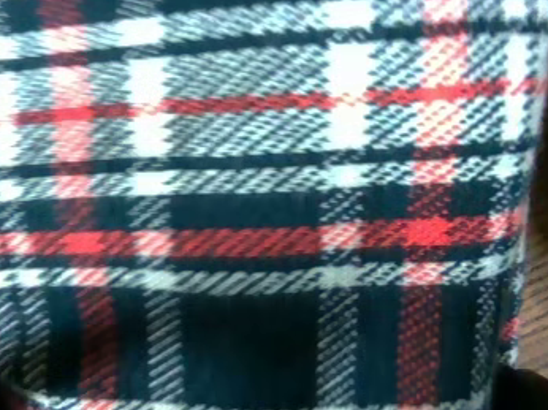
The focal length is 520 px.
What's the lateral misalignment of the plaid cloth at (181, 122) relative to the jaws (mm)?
left by 14
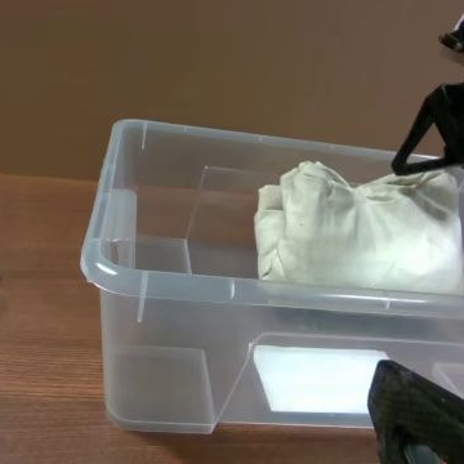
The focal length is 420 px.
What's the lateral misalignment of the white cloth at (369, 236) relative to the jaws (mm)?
right by 178
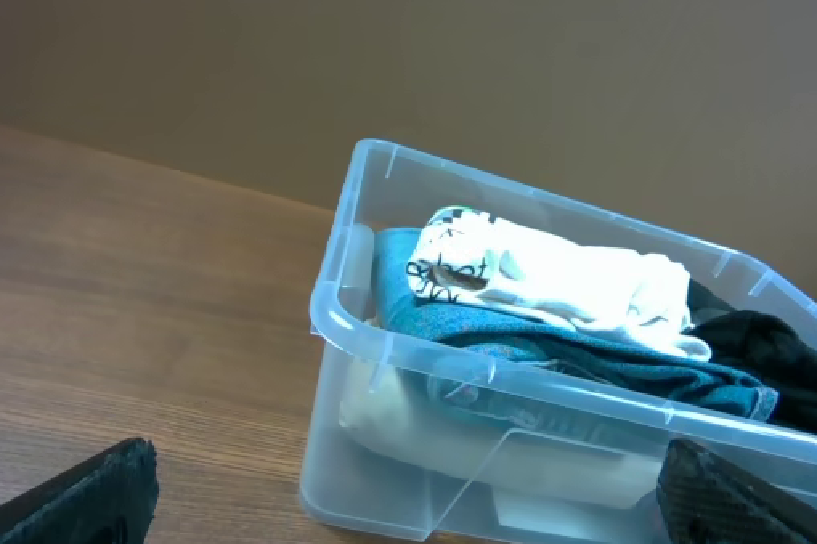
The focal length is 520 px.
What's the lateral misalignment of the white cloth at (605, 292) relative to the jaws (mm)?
right by 98
